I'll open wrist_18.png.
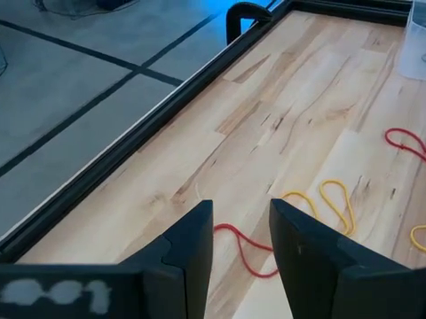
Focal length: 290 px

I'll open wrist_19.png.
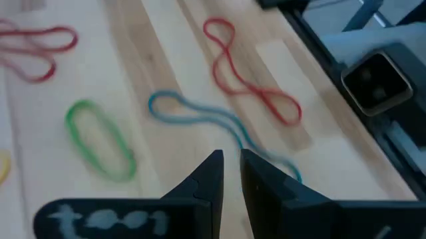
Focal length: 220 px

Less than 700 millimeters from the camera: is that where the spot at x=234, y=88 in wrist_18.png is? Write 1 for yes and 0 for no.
1
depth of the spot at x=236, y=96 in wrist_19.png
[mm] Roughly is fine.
196 millimeters
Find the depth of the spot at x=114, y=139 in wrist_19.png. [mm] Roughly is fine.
170 millimeters
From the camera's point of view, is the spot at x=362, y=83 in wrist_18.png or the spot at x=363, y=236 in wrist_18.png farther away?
The spot at x=362, y=83 in wrist_18.png
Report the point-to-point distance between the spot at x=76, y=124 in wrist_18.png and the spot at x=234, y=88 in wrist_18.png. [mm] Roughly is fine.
1626 millimeters
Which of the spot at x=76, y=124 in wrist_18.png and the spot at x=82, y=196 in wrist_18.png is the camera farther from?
The spot at x=76, y=124 in wrist_18.png
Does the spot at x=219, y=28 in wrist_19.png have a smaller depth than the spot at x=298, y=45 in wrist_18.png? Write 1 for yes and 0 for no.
1
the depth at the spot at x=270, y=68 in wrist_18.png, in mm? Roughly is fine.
500 millimeters
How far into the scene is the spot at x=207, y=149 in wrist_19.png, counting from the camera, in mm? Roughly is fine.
175 millimeters
